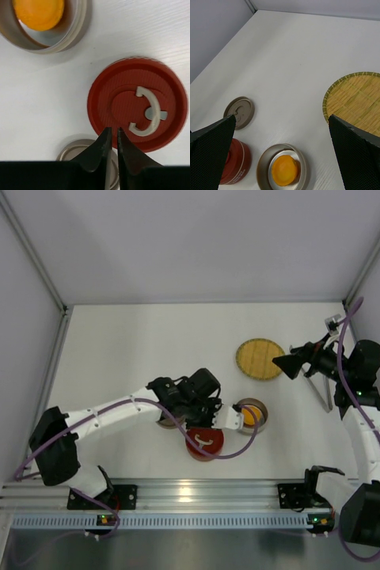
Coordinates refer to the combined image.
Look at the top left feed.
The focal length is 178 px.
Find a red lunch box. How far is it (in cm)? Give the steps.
Pixel: (137, 103)
Opposite edges: (88, 95), (187, 112)
Size in the image = sqrt((187 - 88)**2 + (112 - 95)**2) = 100 px
Physical size ~ 11.3 cm
Depth = focal length * physical size / size in the image = 178 * 11.3 / 100 = 20.1 cm
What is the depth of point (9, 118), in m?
0.304
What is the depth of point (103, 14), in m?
0.229
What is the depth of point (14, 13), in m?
0.233
